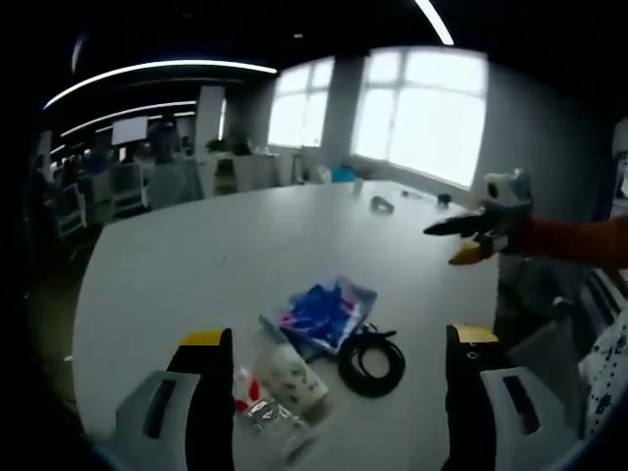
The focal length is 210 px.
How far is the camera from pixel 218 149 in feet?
9.292

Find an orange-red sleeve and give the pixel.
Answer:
(580,240)

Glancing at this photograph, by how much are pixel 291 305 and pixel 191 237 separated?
1.391 ft

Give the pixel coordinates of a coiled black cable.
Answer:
(372,361)

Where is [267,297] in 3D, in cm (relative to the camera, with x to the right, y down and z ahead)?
(-13.3, 11.4, 39.4)

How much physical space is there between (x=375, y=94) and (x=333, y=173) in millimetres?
1502

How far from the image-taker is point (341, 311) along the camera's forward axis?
1.200ft

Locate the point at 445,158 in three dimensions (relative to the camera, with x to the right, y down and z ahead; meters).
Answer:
(1.284, -0.945, 1.994)

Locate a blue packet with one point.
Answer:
[319,308]

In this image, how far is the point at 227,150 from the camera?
2.947 m

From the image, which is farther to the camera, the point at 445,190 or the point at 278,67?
the point at 278,67

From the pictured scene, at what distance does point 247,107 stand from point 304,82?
210.9 cm

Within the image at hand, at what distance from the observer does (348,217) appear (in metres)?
0.875

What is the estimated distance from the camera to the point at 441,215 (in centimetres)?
117.5

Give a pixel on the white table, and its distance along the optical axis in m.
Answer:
[195,256], 0.466 m

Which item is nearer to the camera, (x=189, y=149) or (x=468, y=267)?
(x=468, y=267)

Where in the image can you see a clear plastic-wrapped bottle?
(267, 414)

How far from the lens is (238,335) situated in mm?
300

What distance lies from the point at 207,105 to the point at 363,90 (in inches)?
154.01

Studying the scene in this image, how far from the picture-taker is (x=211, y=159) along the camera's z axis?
2806 mm

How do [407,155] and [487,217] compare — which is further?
[407,155]

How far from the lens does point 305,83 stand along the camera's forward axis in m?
2.969
